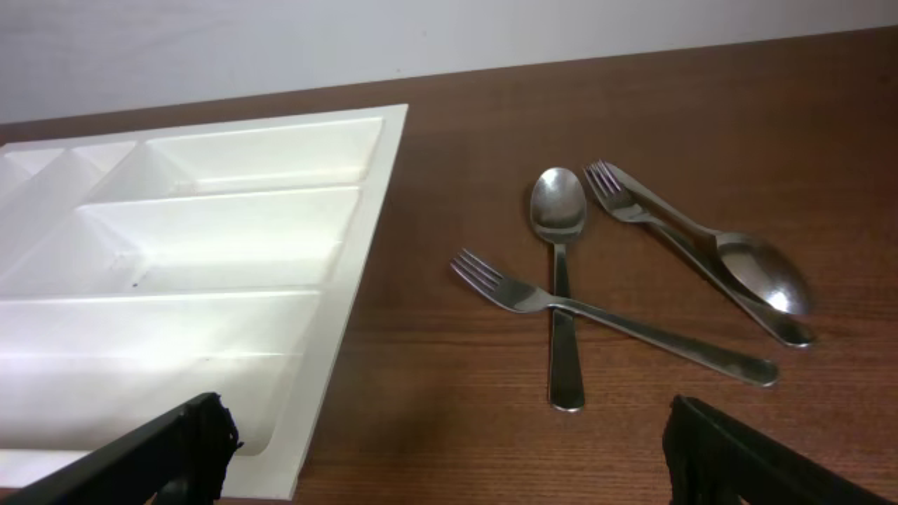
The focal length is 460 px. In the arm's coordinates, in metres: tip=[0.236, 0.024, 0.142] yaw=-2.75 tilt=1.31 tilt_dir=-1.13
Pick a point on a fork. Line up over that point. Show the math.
Fork: pixel (660, 337)
Spot straight below the gripper: below the picture
Offset right in the picture ≈ 0.100 m
Offset up in the picture ≈ 0.123 m
Picture right, in the arm's axes = (cos(yaw), sin(yaw)) = (cos(-2.75), sin(-2.75)) = (-0.924, -0.382)
Picture up, in the arm's axes = (-sin(yaw), cos(yaw)) = (0.382, -0.924)
Move = offset right × picture right + offset up × picture up = 0.100 × (-0.924, -0.382) + 0.123 × (0.382, -0.924) = (-0.045, -0.152) m
Target = tip + move = (0.236, 0.024) + (-0.045, -0.152) = (0.191, -0.128) m
Distance to move = √((-0.045)² + (-0.152)²) = 0.159 m
Lined up before the move (within 0.02 m)? 0.159 ≥ 0.02, so no
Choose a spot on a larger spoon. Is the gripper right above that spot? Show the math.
Larger spoon: pixel (765, 274)
Spot straight below the gripper: below the picture
Offset right in the picture ≈ 0.171 m
Offset up in the picture ≈ 0.153 m
Picture right, in the arm's axes = (cos(yaw), sin(yaw)) = (cos(-2.75), sin(-2.75)) = (-0.924, -0.382)
Picture up, in the arm's axes = (-sin(yaw), cos(yaw)) = (0.382, -0.924)
Move = offset right × picture right + offset up × picture up = 0.171 × (-0.924, -0.382) + 0.153 × (0.382, -0.924) = (-0.100, -0.207) m
Target = tip + move = (0.236, 0.024) + (-0.100, -0.207) = (0.136, -0.183) m
Distance to move = √((-0.100)² + (-0.207)²) = 0.230 m
Lined up (within 0.02 m)? 0.230 ≥ 0.02, so no
